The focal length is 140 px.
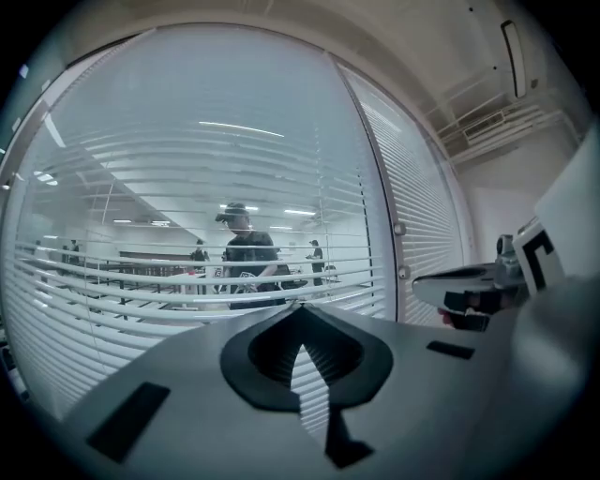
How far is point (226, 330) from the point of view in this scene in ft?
0.212

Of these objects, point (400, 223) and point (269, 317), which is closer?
point (269, 317)

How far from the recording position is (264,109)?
21.9 cm

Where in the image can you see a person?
(247, 262)

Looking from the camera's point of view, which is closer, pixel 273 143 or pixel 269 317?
pixel 269 317

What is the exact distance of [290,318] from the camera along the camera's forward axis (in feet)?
0.286

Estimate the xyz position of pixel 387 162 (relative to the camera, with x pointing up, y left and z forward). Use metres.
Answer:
(0.222, -0.254, 0.345)

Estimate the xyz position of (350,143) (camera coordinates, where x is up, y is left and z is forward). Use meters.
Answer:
(0.232, -0.121, 0.297)

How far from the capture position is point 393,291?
0.263 meters

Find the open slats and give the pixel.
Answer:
(141, 291)

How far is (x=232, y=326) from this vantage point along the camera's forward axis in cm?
6.9

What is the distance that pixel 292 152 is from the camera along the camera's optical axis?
23.1 cm

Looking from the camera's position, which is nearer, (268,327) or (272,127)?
(268,327)

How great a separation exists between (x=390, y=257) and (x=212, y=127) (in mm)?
423

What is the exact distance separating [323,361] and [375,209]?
0.306 m

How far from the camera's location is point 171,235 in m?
0.145

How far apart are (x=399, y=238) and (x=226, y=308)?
35.8cm

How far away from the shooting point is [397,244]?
0.914 feet

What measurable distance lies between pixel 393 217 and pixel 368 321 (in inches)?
11.49
